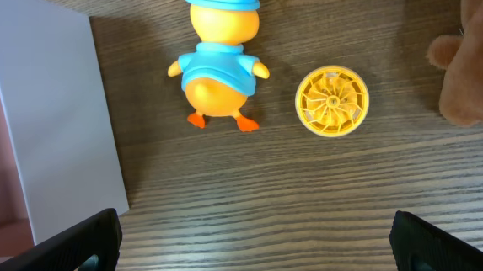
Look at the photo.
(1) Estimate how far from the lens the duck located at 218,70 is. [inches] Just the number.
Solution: 7.5
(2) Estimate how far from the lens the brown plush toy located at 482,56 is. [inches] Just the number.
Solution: 6.0
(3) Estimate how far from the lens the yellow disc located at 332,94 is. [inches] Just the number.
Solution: 7.6
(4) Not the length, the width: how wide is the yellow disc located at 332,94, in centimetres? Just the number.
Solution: 5.2
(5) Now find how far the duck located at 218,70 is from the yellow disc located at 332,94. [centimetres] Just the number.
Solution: 8.2
